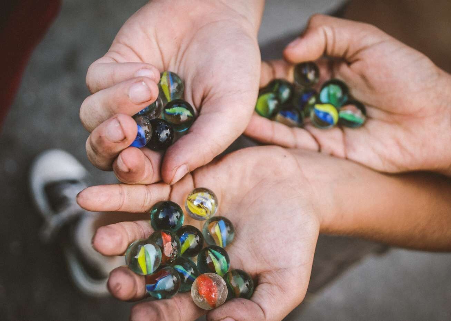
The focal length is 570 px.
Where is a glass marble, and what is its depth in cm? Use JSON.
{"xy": [208, 291], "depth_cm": 24.4}
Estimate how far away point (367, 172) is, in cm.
30.7
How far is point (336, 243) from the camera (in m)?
0.337
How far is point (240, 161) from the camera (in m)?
0.283
